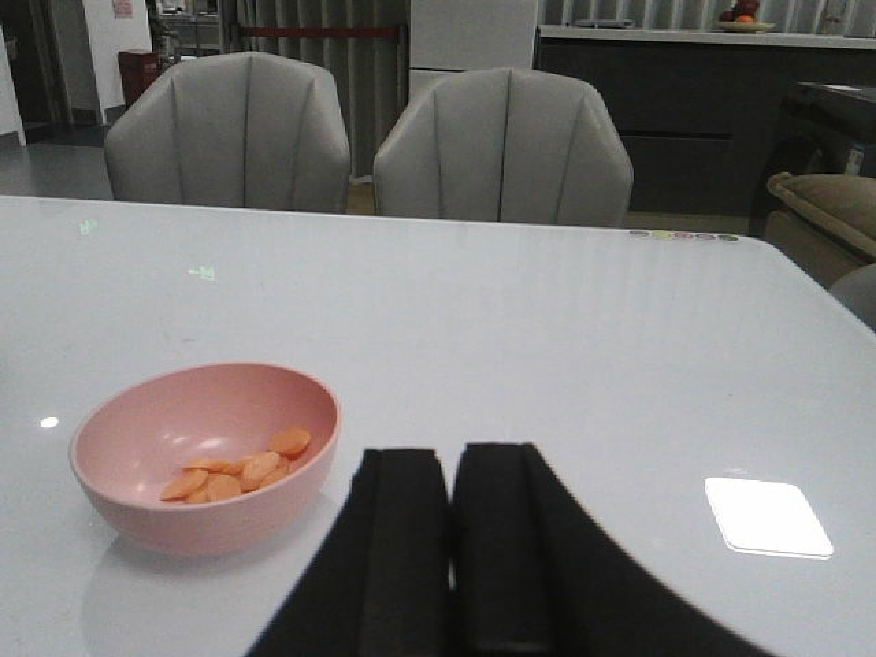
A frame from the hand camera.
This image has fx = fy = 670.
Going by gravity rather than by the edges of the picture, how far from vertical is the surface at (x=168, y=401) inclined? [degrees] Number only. 32
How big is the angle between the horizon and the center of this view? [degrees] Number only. 26
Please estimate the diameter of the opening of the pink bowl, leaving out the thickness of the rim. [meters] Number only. 0.129
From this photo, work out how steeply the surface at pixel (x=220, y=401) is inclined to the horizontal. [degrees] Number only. 62
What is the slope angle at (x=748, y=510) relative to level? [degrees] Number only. 0
